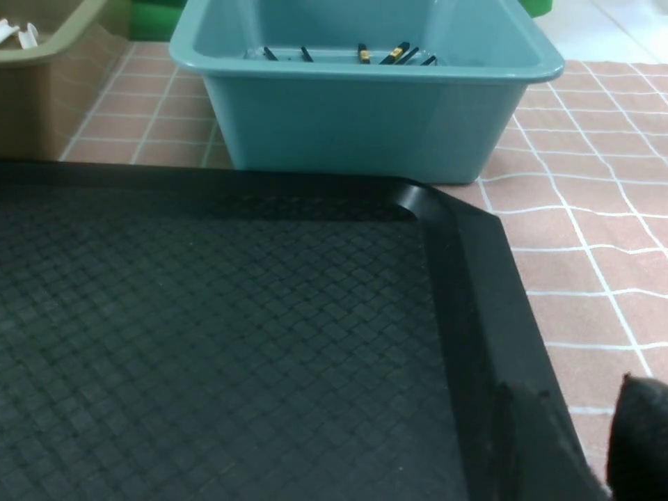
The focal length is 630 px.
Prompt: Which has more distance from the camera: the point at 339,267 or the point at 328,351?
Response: the point at 339,267

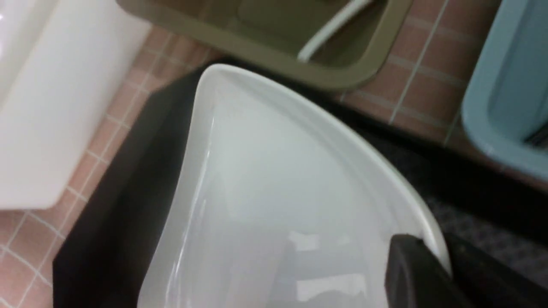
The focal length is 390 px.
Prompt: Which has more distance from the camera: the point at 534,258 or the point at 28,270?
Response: the point at 28,270

